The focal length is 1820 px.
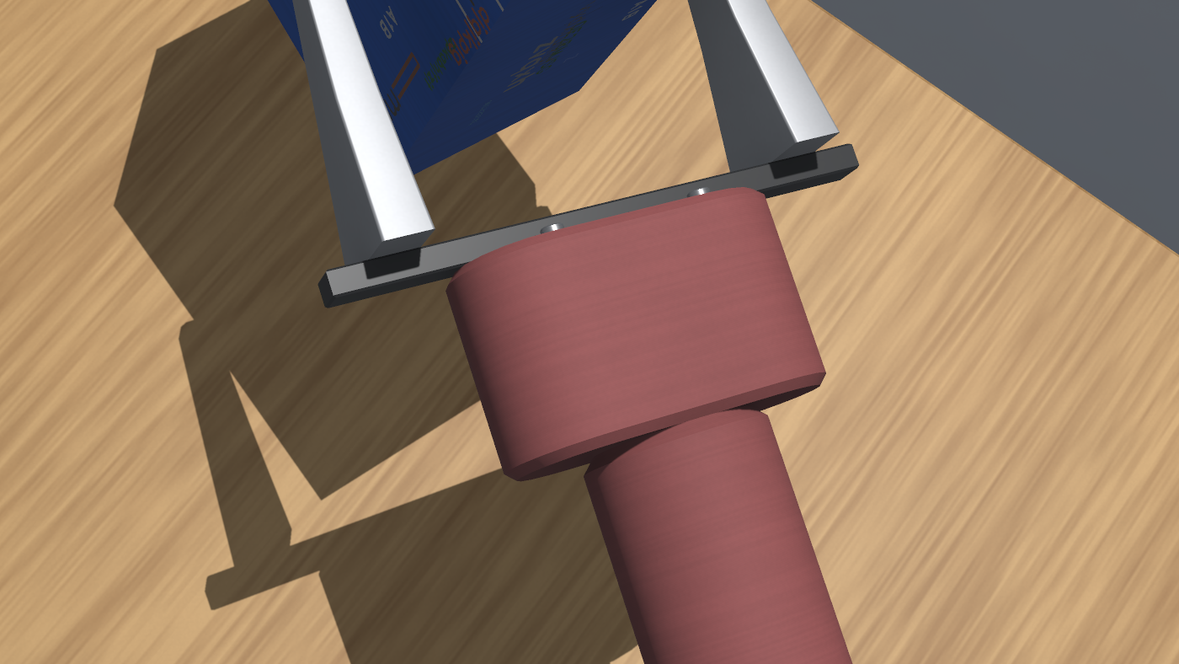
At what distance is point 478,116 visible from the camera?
1.457 ft

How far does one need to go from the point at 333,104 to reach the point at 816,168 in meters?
0.11

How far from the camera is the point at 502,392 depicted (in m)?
0.37

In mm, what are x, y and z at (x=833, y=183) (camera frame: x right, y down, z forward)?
(72, -44, 536)

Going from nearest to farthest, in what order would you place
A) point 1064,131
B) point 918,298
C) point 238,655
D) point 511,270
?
point 511,270, point 238,655, point 918,298, point 1064,131

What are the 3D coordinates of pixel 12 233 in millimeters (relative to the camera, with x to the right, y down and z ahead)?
(-160, -27, 503)

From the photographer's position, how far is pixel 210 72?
0.53m

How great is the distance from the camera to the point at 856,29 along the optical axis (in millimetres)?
976

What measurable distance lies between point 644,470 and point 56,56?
0.25 m

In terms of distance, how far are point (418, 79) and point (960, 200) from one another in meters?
0.20

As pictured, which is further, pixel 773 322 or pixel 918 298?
pixel 918 298

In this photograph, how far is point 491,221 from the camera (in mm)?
520

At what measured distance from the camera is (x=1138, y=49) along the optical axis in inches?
33.29

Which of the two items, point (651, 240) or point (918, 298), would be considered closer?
point (651, 240)

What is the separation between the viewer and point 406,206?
0.36 m

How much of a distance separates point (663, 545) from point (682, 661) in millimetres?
23

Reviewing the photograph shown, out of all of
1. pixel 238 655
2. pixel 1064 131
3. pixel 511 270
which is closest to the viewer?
pixel 511 270

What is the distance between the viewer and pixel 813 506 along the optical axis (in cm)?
50.3

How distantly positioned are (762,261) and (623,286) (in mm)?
32

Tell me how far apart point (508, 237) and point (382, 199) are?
31mm

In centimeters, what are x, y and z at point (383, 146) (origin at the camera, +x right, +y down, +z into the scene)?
(-4.1, -3.7, 36.5)

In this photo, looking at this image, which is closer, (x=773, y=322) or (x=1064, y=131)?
(x=773, y=322)

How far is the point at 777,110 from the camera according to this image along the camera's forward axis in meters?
0.39
